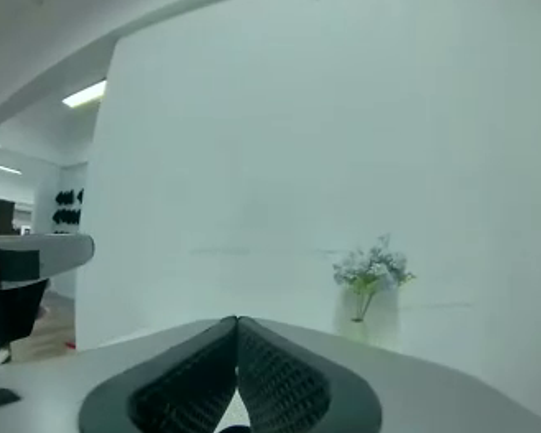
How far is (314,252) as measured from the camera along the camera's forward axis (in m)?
0.631

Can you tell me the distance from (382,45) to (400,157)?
1.240 ft

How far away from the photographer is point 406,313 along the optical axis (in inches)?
21.97

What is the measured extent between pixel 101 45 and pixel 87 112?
232.7 centimetres

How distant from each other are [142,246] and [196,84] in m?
0.596

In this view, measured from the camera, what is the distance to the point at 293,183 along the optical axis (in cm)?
66.6

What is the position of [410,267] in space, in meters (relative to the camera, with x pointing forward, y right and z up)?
(0.571, 0.342, -0.126)

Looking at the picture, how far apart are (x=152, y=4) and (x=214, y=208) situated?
107.2cm

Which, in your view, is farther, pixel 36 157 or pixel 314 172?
pixel 36 157

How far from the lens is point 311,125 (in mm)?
673

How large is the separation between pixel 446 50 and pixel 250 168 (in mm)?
724

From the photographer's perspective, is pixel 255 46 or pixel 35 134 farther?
pixel 35 134

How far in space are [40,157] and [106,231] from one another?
3.697 m

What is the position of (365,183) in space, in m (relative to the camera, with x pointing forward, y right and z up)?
(0.622, 0.246, 0.082)

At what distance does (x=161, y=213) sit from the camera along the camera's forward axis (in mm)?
751

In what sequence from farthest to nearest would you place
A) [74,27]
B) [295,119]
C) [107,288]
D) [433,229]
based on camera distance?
[74,27], [107,288], [295,119], [433,229]

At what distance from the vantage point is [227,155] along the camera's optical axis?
72.1 cm

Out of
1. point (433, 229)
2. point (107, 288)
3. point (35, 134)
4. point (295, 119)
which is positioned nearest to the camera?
point (433, 229)

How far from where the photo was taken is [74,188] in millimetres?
3007

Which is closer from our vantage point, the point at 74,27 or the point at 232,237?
the point at 232,237

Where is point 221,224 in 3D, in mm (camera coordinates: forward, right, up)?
(699, -141, -24)

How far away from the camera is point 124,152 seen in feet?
2.715

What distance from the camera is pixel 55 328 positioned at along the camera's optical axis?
187.6 centimetres
